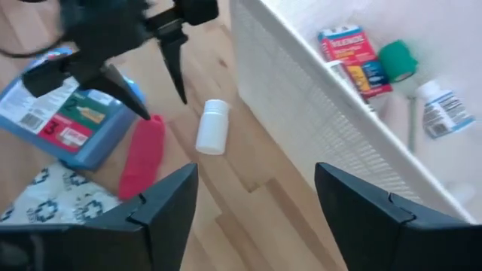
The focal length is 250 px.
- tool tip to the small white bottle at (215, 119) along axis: 9.3 inches.
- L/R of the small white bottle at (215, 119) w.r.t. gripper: Left.
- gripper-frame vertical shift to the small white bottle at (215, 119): Down 1.7 inches.
